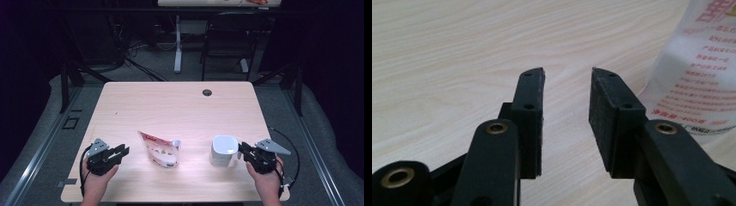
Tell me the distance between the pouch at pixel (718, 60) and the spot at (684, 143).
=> roughly 9 cm
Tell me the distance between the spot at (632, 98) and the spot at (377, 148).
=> roughly 18 cm
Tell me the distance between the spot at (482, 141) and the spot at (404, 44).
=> roughly 22 cm
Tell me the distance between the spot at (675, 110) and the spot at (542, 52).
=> roughly 14 cm
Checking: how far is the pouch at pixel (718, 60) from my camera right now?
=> Roughly 13 cm from the viewpoint.
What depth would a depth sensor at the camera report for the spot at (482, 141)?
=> Approximately 7 cm.
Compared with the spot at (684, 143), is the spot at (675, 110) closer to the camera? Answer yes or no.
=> no
